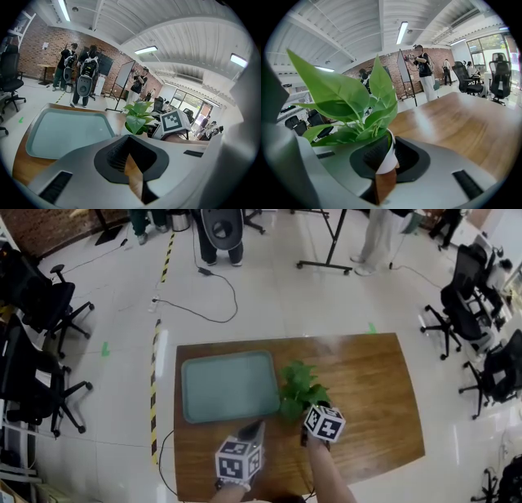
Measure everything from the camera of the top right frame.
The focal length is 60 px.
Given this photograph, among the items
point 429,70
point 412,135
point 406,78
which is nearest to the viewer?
point 412,135

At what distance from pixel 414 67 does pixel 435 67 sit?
1.550 metres

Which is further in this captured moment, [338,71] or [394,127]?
[338,71]

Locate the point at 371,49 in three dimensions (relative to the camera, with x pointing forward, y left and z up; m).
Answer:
(2.444, 1.005, 2.736)

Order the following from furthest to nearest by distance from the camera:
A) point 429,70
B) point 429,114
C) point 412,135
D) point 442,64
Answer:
point 442,64 → point 429,70 → point 429,114 → point 412,135

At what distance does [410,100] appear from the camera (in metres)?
2.657

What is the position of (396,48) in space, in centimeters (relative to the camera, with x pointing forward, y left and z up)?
(263.1, -26.5, 291.7)

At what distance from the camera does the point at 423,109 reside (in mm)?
331

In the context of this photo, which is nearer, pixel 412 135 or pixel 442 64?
pixel 412 135

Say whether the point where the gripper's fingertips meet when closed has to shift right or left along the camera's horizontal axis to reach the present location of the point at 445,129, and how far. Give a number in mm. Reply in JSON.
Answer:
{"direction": "right", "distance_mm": 195}

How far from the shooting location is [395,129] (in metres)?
0.260

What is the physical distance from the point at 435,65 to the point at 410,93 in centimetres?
245.3

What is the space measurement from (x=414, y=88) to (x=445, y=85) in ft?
7.352

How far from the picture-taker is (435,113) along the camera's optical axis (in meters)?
0.262

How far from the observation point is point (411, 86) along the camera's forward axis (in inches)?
125.82

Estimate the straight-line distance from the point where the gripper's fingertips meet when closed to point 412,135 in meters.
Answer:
0.139

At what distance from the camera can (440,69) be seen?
10.060ft

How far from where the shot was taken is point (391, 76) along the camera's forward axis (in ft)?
9.856

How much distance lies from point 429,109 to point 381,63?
3314 mm

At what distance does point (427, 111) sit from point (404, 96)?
286.9 cm

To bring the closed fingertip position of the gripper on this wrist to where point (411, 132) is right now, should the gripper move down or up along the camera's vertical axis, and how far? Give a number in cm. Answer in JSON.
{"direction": "down", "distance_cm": 5.7}

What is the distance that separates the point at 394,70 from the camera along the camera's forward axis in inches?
116.10

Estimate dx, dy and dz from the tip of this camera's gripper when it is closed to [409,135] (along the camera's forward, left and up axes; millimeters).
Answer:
(98, -75, -62)

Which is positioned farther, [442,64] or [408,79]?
[442,64]

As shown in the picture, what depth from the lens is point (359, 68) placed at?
2742mm

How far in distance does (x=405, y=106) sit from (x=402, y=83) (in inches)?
57.52

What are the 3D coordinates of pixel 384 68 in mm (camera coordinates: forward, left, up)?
(2252, 255, 1387)
